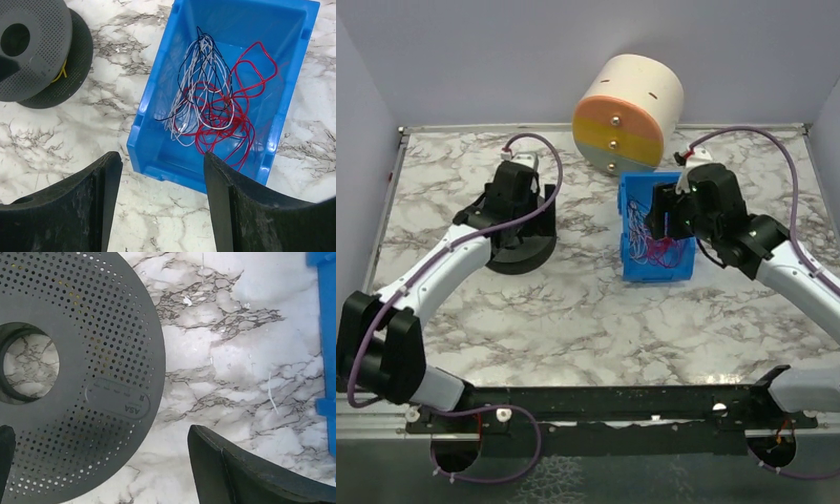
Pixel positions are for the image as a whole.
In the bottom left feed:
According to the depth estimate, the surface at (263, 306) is 30.4cm from the camera.
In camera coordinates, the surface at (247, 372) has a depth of 30.2cm.
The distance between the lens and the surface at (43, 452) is 19.8cm.
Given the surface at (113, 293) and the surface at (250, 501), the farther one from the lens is the surface at (113, 293).
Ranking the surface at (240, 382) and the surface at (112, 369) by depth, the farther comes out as the surface at (240, 382).
